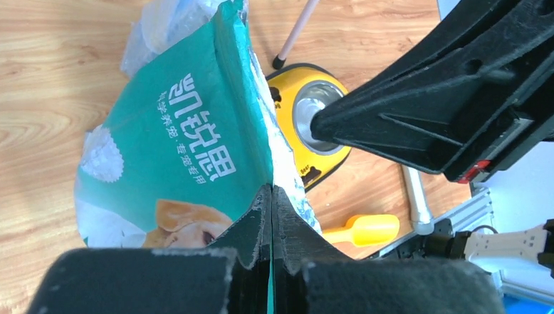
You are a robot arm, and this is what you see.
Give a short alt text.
Black gripper jaws near a teal pet food bag, with a yellow bowl and scoop on a wooden surface.
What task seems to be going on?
handling a bag of pet food
Is the bag seen at 181,160 more than 100 mm from where the picture was taken?
yep
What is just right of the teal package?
a yellow and black bowl
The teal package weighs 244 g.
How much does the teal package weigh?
244 g
Next, the distance between point 359,3 and the bag seen at 181,160. Tell me briefly.
It's about 635 mm.
